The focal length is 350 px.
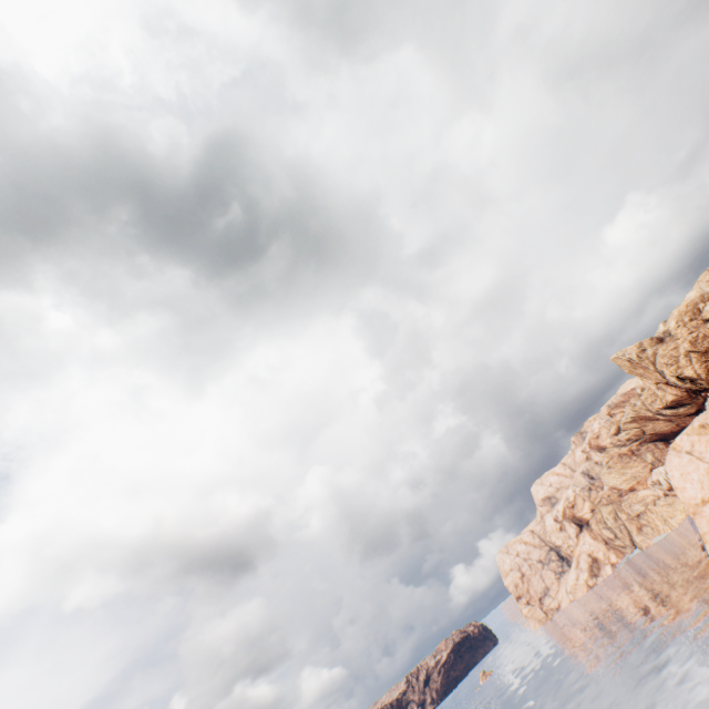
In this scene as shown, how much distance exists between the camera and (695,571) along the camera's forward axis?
7225 centimetres

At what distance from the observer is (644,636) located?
2539 inches

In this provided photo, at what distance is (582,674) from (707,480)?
196 ft

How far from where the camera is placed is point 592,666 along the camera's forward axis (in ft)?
231

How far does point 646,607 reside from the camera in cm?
7500

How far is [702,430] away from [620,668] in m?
50.9

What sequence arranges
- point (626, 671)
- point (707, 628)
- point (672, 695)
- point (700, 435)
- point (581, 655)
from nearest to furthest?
point (700, 435), point (672, 695), point (707, 628), point (626, 671), point (581, 655)

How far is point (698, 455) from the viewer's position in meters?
39.6

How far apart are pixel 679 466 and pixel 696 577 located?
49.9 m

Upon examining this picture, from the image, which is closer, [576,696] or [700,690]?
[700,690]

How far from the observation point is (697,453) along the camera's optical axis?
39.8 meters

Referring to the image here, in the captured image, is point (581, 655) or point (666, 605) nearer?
point (666, 605)

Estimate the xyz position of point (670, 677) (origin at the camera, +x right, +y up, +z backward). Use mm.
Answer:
(42992, -43896, -48188)

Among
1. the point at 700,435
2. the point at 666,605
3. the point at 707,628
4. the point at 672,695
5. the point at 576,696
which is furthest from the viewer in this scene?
the point at 666,605

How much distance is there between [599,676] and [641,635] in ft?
35.7

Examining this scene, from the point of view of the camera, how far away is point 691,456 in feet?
132

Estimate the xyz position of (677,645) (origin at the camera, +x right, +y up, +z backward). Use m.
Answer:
(48.96, -44.09, -53.75)

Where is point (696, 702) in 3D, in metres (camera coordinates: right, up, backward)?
(39.17, -39.93, -40.62)

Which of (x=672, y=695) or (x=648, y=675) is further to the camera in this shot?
(x=648, y=675)

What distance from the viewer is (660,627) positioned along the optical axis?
6259 centimetres

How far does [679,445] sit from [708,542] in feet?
33.3

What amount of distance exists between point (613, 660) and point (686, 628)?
1699 centimetres

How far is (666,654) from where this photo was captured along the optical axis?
177ft
